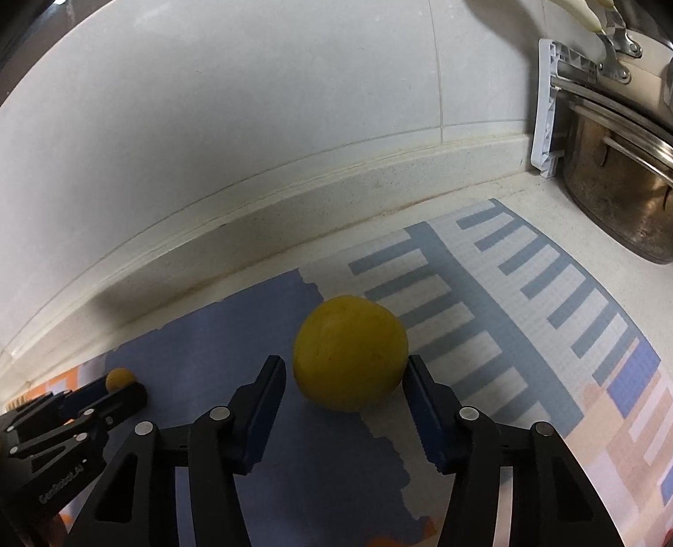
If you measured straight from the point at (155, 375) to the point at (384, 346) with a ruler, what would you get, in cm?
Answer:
15.8 cm
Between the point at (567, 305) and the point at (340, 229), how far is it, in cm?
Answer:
17.6 cm
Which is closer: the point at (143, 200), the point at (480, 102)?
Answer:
the point at (143, 200)
